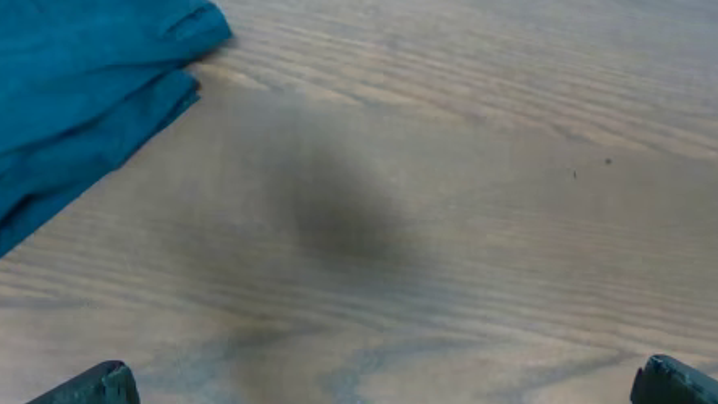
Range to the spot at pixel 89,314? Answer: Estimated at 32.1cm.
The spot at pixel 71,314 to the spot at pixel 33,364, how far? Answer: My estimate is 3.2cm.
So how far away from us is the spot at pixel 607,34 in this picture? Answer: It's roughly 51.2cm from the lens.
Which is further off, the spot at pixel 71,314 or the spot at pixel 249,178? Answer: The spot at pixel 249,178 lies farther out.
